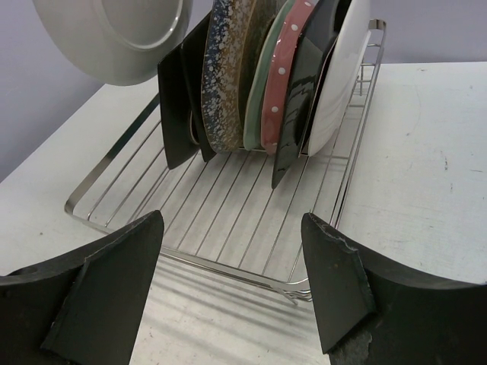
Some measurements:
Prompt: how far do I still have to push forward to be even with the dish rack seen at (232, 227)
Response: approx. 0.129 metres

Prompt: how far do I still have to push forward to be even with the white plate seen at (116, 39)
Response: approx. 0.216 metres

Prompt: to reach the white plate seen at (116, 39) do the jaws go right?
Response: no

